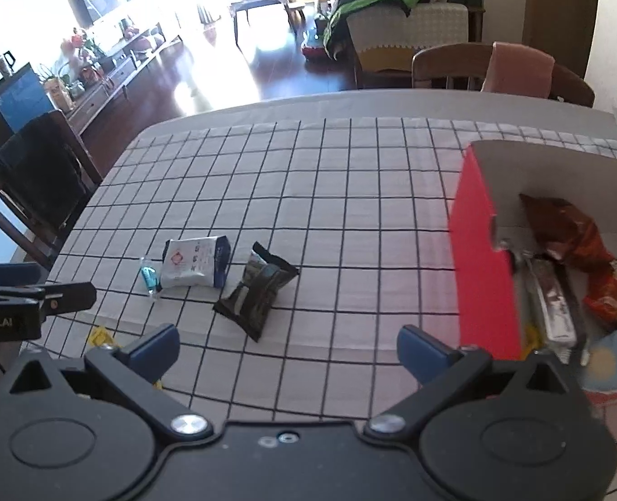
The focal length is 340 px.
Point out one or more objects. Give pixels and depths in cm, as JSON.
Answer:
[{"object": "white packet", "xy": [195, 263], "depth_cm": 33.6}, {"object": "blue candy", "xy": [148, 278], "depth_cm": 33.7}, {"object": "red box", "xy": [478, 257], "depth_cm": 23.3}, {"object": "dark packet", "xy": [258, 296], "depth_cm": 29.0}]

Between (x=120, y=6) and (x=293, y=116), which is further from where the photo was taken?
(x=120, y=6)

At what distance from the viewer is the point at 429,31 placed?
4.747 feet

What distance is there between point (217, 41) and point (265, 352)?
3.991m

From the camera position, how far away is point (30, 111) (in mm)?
1452

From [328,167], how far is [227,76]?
263.0 cm

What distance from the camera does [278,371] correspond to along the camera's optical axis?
0.899ft

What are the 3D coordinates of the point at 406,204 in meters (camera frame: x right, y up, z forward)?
(0.109, 0.051, 0.363)

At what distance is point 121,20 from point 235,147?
144.14 inches

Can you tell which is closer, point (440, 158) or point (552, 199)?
point (552, 199)

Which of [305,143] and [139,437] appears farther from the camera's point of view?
[305,143]

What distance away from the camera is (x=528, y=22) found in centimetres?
137.7

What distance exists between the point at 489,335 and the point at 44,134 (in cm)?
123.8

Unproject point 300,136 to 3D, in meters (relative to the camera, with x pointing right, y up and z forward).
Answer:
(-0.010, 0.163, 0.464)

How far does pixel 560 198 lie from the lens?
0.897 feet

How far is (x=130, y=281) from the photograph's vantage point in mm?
354

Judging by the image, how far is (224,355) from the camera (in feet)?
0.945

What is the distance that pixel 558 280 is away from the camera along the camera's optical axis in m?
0.246
